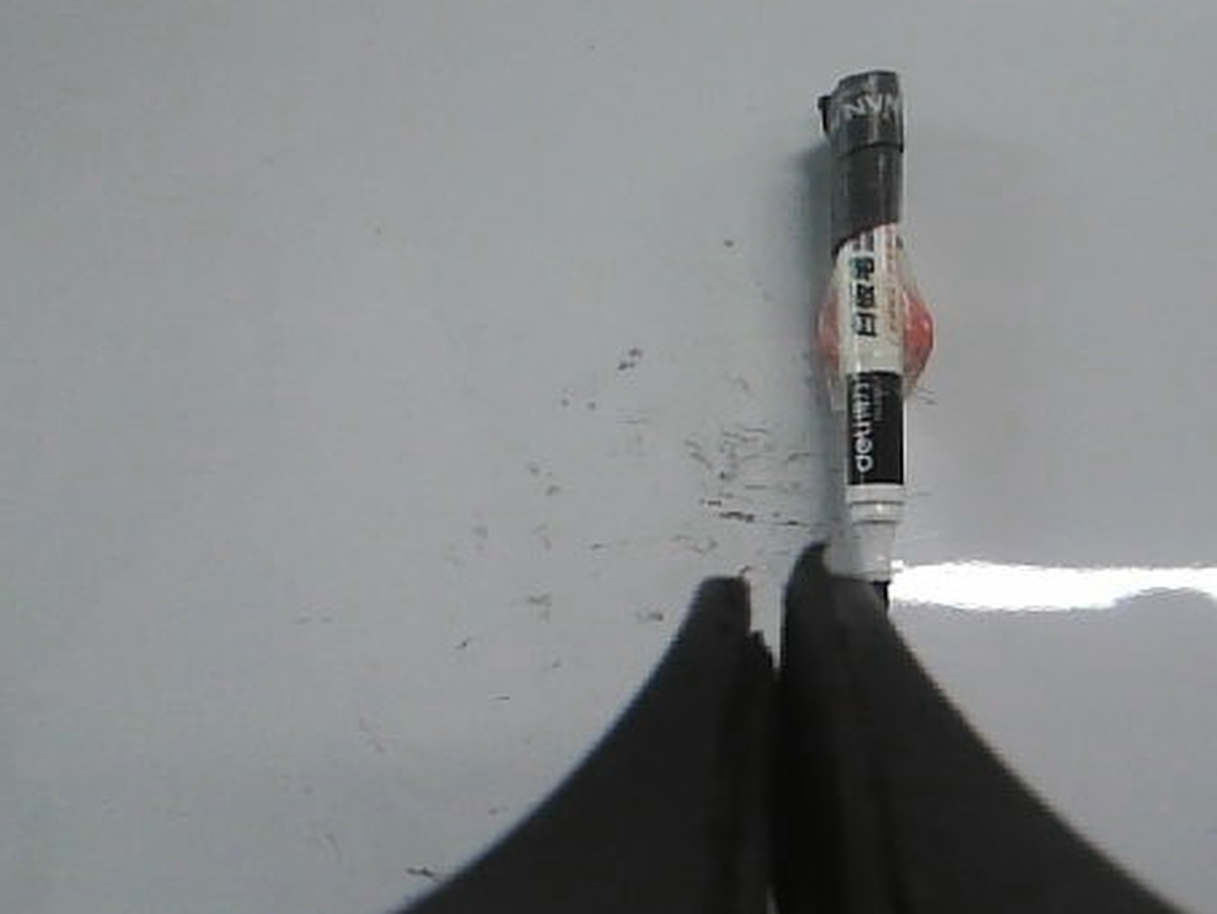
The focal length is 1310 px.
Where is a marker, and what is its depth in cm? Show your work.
Pixel: (875, 322)
Endpoints: (818, 335), (931, 335)
Size in pixels = 931 - 818 = 113 px
Actual size: about 2.9 cm
Distance = focal length * actual size / size in pixels = 1310 * 2.9 / 113 = 33.6 cm
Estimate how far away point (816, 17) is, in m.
0.370
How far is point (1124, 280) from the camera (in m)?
0.354
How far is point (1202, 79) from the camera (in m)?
0.366
